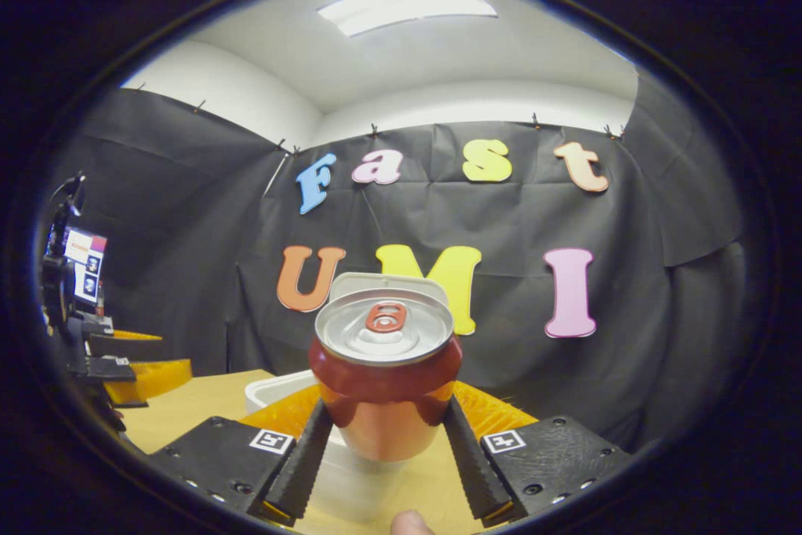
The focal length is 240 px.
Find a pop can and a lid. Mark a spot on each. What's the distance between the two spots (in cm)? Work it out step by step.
Pop can: pixel (385, 355), depth ≈ 7.8 cm
Lid: pixel (382, 325), depth ≈ 9.3 cm
Difference in the image plane ≈ 0.9 cm
Depth difference = 9.3 − 7.8 = 1.5 cm
Distance = √(difference in the image plane² + depth difference²) = √(0.9² + 1.5²) = 1.7 cm
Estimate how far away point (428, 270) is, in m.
0.751
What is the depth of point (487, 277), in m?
0.672
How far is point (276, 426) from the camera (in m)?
0.076
